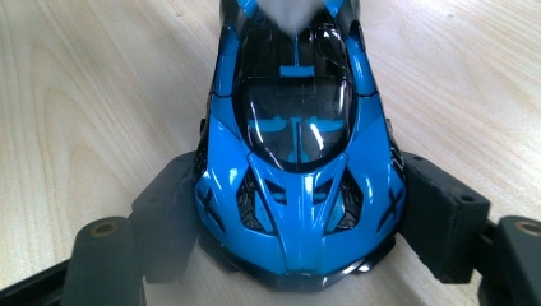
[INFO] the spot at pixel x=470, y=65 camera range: 0.141 meters.
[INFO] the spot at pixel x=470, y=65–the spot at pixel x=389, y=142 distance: 0.096 meters.
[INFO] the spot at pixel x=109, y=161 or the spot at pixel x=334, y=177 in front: The spot at pixel x=334, y=177.
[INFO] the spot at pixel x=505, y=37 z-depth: 0.152 meters.
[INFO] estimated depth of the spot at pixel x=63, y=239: 0.100 meters.
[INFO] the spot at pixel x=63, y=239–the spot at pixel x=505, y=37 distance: 0.232 meters.
